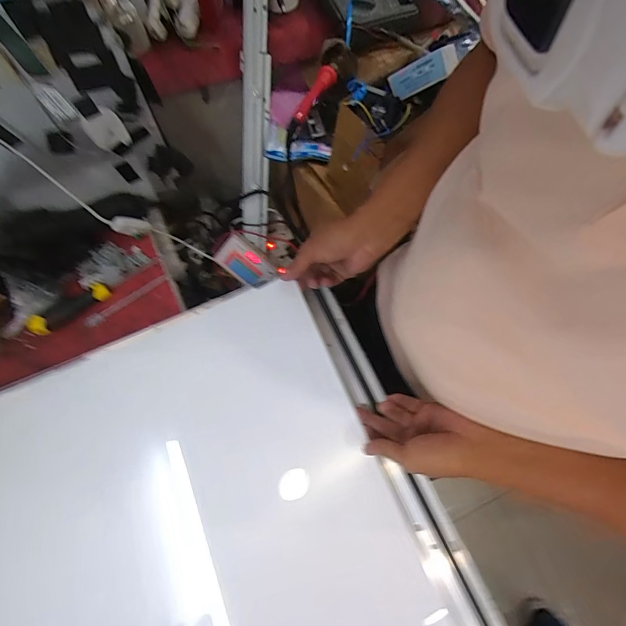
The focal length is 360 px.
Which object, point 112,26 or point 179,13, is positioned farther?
point 179,13

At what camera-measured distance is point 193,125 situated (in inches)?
25.82

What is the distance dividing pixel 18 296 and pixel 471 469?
0.580m

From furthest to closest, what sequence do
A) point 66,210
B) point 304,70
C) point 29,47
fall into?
point 304,70 > point 66,210 > point 29,47

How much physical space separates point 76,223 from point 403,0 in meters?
0.584

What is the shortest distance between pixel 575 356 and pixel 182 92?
0.624 meters

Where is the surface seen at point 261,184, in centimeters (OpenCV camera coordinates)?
(-8.5, -21.1, 59.1)

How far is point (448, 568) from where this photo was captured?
0.408 metres

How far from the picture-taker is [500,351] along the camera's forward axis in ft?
0.871

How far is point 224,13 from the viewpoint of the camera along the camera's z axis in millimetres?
554

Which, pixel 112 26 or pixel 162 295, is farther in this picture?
pixel 162 295

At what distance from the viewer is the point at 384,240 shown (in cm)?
40.2

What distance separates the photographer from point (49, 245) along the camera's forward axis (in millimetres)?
481

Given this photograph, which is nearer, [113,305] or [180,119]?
[113,305]

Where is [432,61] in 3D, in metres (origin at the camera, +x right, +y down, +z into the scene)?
(0.135, -0.285, 0.408)

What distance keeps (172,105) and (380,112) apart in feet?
1.191

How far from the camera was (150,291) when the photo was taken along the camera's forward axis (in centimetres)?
52.6

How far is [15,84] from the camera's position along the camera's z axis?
34.2 cm

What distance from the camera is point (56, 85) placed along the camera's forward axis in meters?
0.356

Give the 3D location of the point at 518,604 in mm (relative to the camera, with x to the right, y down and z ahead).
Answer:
(631, 895, 1103)

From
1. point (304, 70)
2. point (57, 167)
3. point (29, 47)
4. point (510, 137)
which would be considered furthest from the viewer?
point (304, 70)

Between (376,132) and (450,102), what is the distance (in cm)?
8.4

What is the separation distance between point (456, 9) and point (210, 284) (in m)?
0.616
